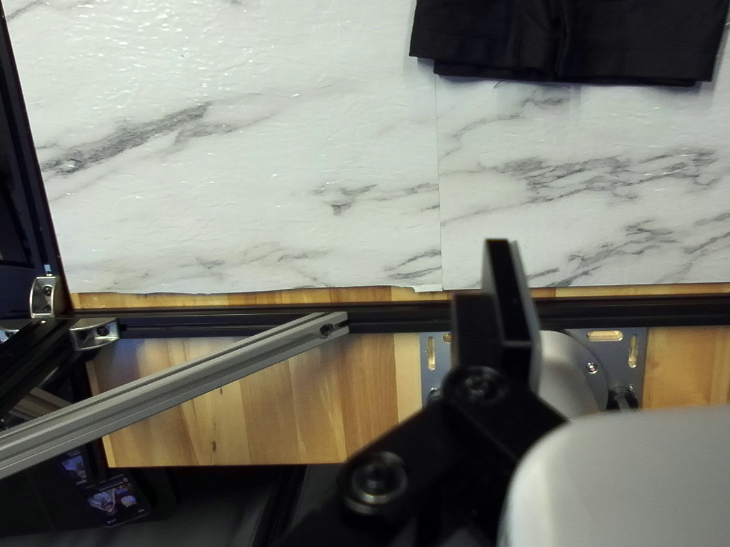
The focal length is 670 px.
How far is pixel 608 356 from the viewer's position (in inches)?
21.42

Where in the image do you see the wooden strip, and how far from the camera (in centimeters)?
(248, 395), 60.0 centimeters

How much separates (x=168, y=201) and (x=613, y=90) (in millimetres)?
346

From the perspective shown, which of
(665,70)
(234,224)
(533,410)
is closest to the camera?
(533,410)

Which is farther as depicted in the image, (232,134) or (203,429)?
(203,429)

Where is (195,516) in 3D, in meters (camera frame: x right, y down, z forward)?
(-0.258, 0.372, 1.066)

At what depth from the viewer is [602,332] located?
53.7cm

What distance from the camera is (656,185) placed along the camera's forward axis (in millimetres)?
488

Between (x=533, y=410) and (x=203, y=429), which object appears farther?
(x=203, y=429)

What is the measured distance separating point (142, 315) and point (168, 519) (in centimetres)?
61.5

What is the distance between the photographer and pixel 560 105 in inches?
18.72

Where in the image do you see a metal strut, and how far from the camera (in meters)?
(133, 410), 0.456 meters

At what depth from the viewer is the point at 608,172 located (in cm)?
48.8

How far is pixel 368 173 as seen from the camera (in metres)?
0.509

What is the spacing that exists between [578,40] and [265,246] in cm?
28.0

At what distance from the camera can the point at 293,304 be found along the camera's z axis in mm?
557

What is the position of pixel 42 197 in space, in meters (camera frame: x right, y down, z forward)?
(-0.252, -0.060, 0.548)

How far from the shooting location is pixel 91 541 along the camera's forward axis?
3.490 ft

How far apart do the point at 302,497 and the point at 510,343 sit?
1.078m
